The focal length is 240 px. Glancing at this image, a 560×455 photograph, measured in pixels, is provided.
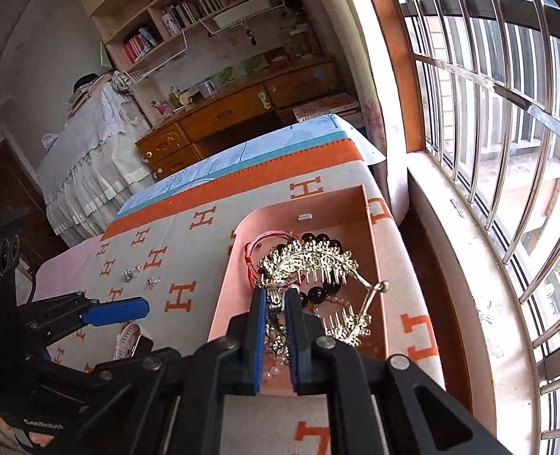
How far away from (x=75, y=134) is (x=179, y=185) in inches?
61.44

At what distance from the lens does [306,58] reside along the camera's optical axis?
992 mm

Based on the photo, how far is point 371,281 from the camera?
0.198 metres

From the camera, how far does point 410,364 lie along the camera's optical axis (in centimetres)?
6.3

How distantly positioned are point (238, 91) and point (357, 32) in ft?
2.279

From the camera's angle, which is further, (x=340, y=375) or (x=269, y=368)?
(x=269, y=368)

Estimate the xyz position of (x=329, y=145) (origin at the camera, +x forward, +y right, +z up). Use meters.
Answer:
(0.393, 0.085, 0.140)

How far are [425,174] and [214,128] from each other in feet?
3.299

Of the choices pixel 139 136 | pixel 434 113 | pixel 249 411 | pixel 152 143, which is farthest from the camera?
pixel 139 136

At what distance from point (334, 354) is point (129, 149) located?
1.635 meters

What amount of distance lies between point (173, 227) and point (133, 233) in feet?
0.503

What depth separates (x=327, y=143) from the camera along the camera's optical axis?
39.9 cm

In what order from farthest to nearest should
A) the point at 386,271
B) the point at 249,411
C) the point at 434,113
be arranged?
the point at 434,113 > the point at 386,271 > the point at 249,411

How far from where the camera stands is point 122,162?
1.232 m

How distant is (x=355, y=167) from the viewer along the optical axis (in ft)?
1.062

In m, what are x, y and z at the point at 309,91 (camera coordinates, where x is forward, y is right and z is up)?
(0.992, 0.138, 0.629)

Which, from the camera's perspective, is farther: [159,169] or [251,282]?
[159,169]

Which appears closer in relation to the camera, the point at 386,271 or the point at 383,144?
the point at 386,271

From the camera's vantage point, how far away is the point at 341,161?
1.133 feet

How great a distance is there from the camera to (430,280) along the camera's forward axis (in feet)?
2.526

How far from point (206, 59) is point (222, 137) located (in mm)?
649

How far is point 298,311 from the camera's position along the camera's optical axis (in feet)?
0.321

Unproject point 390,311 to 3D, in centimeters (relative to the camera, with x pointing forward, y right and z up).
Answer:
(17.4, 9.0, -6.7)
